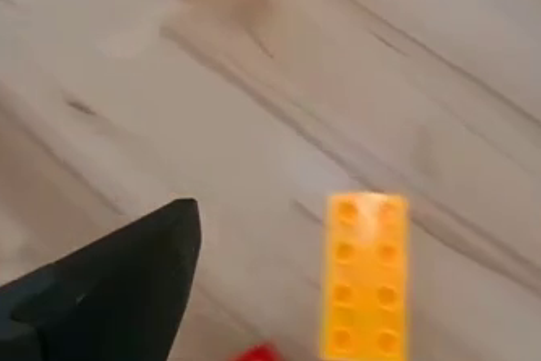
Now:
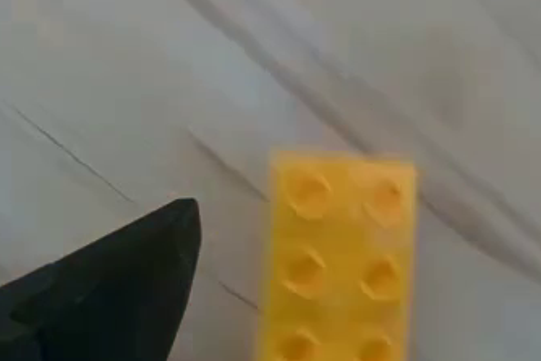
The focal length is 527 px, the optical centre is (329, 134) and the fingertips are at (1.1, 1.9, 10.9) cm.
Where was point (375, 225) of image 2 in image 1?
[383, 227]
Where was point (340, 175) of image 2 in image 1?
[362, 200]
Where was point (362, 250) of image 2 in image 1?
[377, 244]
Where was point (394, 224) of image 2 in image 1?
[393, 225]
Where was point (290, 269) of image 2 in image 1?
[338, 260]
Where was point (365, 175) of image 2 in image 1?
[376, 200]
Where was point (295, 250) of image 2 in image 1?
[340, 248]
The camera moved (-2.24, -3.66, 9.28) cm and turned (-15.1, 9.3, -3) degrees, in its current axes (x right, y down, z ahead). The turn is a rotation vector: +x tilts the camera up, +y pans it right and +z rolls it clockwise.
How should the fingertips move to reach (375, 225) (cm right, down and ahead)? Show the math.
Same point in image 1: (383, 227)
Lens distortion: small
With the camera's turn undone = (383, 227) rotated by (15.1, -9.3, 3) degrees = (295, 87)
Shift in y = 87 - 225 = -138 px
Pixels from centre = 87 - 134 = -47 px
Depth = (focal length · move down - pixels from centre · move ahead) / shift = (527 · (-3.66) - (-47) · 9.28) / (-138) = (-1928.82 - (-436.16)) / (-138) = -1492.66 / (-138) = 10.8 cm
Right of the camera = (x - centre x) · depth / focal length = (375 - 329) · 10.8 / 527 = 0.9 cm
Down from the camera = (y - centre y) · depth / focal length = (225 - 134) · 10.8 / 527 = 1.9 cm
Offset = (right, down, depth) - fingertips = (0.9, 1.9, 10.8) - (1.1, 1.9, 10.9) = (-0.2, 0.0, -0.1) cm
Between the fingers? yes
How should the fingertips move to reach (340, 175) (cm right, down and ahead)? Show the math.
Same point in image 1: (362, 200)
Lens distortion: small
With the camera's turn undone = (362, 200) rotated by (15.1, -9.3, 3) degrees = (276, 59)
Shift in y = 59 - 175 = -116 px
Pixels from centre = 59 - 134 = -75 px
Depth = (focal length · move down - pixels from centre · move ahead) / shift = (527 · (-3.66) - (-75) · 9.28) / (-116) = (-1928.82 - (-696)) / (-116) = -1232.82 / (-116) = 10.6 cm
Right of the camera = (x - centre x) · depth / focal length = (340 - 329) · 10.6 / 527 = 0.2 cm
Down from the camera = (y - centre y) · depth / focal length = (175 - 134) · 10.6 / 527 = 0.8 cm
Offset = (right, down, depth) - fingertips = (0.2, 0.8, 10.6) - (1.1, 1.9, 10.9) = (-0.9, -1.1, -0.3) cm
Between the fingers? maybe
